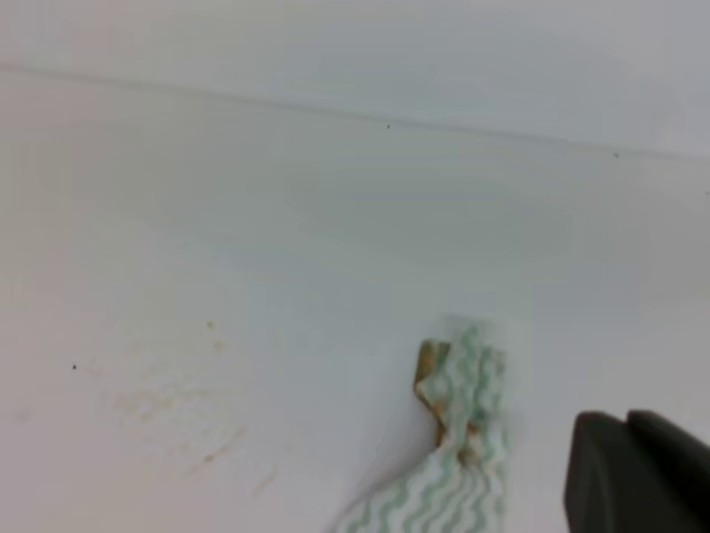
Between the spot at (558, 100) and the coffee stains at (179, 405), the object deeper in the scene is the spot at (558, 100).
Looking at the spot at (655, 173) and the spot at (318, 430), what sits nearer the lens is the spot at (318, 430).
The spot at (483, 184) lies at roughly 54 cm from the camera.
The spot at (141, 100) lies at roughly 59 cm from the camera.
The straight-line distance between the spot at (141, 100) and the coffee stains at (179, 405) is 28 cm.
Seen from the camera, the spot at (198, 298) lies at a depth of 49 cm.
